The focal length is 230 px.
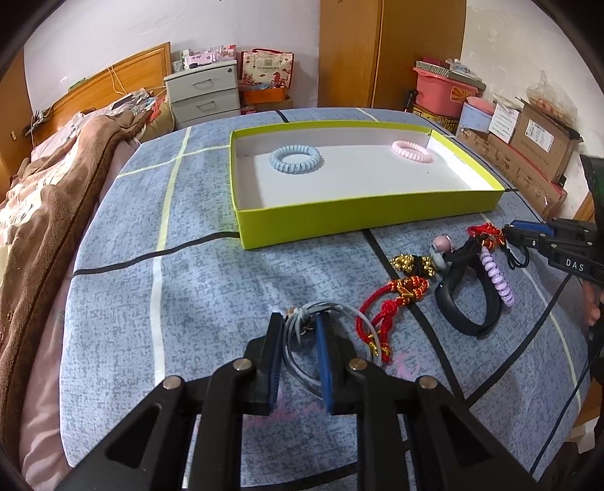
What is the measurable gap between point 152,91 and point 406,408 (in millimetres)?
1777

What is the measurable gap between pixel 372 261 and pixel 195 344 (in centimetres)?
12.4

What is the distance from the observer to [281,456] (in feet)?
0.262

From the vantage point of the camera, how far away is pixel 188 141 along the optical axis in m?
0.282

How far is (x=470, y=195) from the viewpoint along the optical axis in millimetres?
164

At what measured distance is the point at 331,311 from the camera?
0.129 meters

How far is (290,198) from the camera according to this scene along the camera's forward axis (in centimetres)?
19.1

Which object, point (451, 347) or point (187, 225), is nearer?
point (451, 347)

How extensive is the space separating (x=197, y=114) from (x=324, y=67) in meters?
0.928

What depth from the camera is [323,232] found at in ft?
0.525

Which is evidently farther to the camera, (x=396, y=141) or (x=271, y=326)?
(x=396, y=141)

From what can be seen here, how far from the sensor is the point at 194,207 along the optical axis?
7.31 inches

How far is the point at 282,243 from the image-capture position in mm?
161

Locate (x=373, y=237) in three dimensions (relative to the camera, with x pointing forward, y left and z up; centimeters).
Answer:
(16.8, -5.6, 1.7)

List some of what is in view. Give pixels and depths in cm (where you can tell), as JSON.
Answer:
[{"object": "black band", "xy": [468, 298]}, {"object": "grey looped cord bracelet", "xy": [303, 313]}, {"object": "blue-grey patterned bed cover", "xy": [196, 287], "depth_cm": 13.7}, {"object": "lilac spiral hair tie", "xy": [498, 276]}]

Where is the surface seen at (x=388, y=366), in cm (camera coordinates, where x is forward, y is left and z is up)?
(10.9, -4.8, -5.7)

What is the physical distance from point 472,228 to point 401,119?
1.009 ft

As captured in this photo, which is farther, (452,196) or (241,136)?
(241,136)
